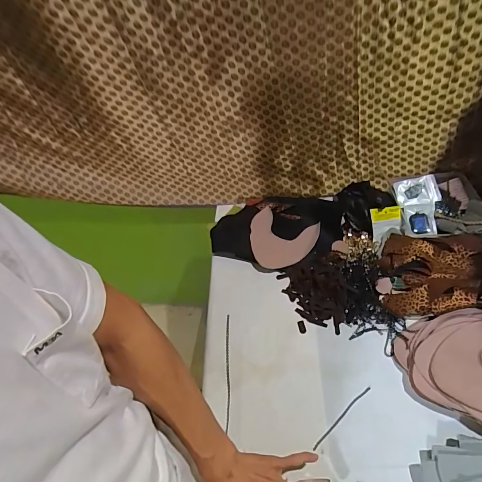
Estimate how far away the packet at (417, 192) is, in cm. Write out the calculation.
Edge pixels: (393, 191), (440, 191)
Real size ~ 11.4 cm
Size in the image = 440 - 393 = 47 px
Focal length ~ 340 px
Distance = focal length * real size / size in the image = 340 * 11.4 / 47 = 82.5 cm
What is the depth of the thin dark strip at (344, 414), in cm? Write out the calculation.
Edge pixels: (368, 386), (312, 449)
Real size ~ 14.7 cm
Size in the image = sqrt((368 - 312)**2 + (449 - 386)**2) = 84 px
Distance = focal length * real size / size in the image = 340 * 14.7 / 84 = 59.5 cm
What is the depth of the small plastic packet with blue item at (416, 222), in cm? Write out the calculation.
Edge pixels: (402, 220), (435, 221)
Real size ~ 7.8 cm
Size in the image = sqrt((435 - 402)**2 + (221 - 220)**2) = 33 px
Distance = focal length * real size / size in the image = 340 * 7.8 / 33 = 80.4 cm
